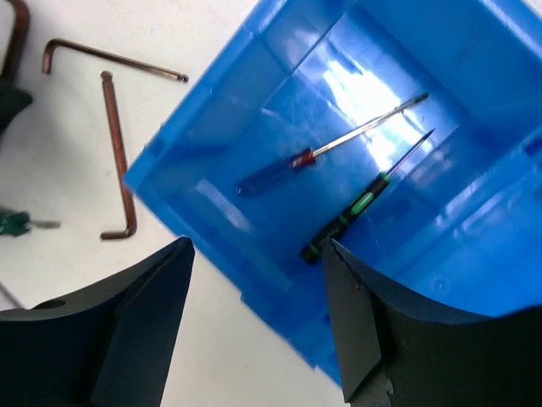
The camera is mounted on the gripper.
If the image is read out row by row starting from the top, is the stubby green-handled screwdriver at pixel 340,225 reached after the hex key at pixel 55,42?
yes
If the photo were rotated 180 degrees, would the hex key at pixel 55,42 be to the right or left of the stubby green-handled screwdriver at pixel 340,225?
right
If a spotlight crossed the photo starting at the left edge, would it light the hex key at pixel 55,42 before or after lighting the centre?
before
